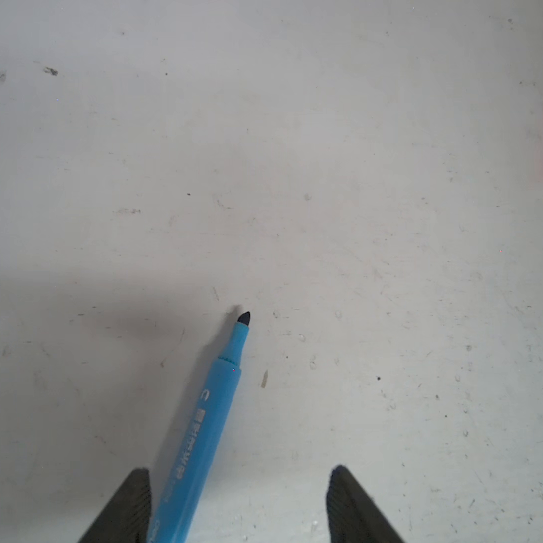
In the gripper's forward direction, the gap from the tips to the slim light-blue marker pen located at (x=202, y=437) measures 4.0cm.
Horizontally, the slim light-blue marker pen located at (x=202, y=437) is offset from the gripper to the left.
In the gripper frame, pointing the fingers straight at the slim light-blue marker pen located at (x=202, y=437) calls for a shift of 1.5cm left and 3.0cm down.
